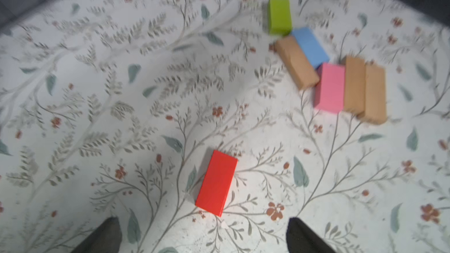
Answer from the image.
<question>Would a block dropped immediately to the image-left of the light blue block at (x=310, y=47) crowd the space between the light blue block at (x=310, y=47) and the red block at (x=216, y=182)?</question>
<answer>Yes.</answer>
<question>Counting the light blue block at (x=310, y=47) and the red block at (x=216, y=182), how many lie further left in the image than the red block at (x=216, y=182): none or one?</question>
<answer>None.</answer>
